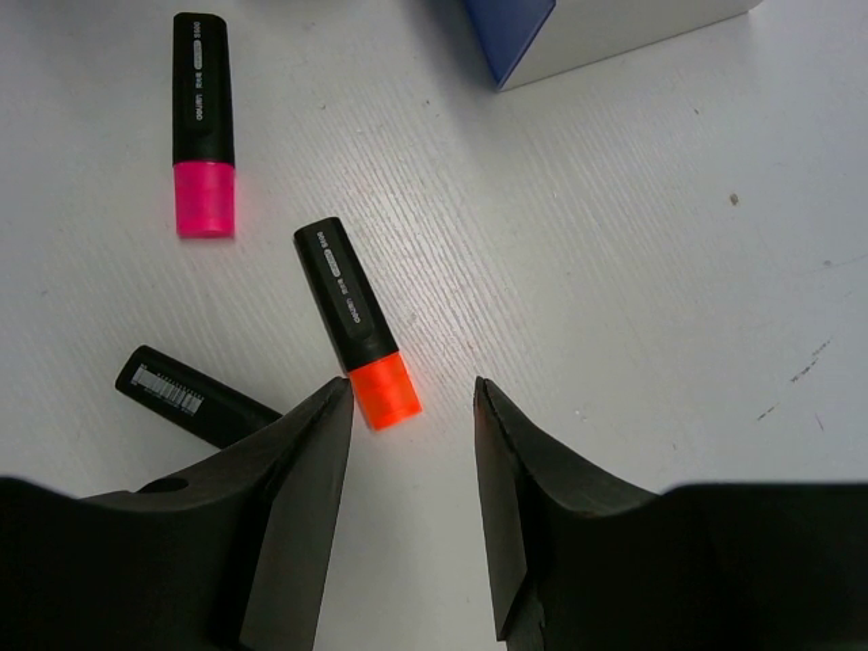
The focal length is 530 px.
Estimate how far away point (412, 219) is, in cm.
27.5
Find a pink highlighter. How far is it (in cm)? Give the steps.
Location: (204, 148)
Opposite edges: (172, 125), (232, 125)
Span in the image = 232 - 172 = 60 px
True span: about 2.6 cm
Distance from the camera = focal length * true span / span in the image = 530 * 2.6 / 60 = 23.0 cm
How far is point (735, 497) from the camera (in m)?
0.034
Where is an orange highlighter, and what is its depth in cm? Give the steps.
Location: (362, 339)
Opposite edges: (311, 223), (399, 422)
Span in the image = sqrt((399 - 311)^2 + (422 - 223)^2) = 218 px
True span: about 10.5 cm
Distance from the camera = focal length * true span / span in the image = 530 * 10.5 / 218 = 25.5 cm
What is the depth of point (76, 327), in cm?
24.6
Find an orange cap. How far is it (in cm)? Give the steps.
Location: (384, 389)
Opposite edges: (372, 362), (397, 422)
Span in the image = sqrt((397 - 372)^2 + (422 - 362)^2) = 65 px
True span: about 3.1 cm
Distance from the camera = focal length * true span / span in the image = 530 * 3.1 / 65 = 25.3 cm
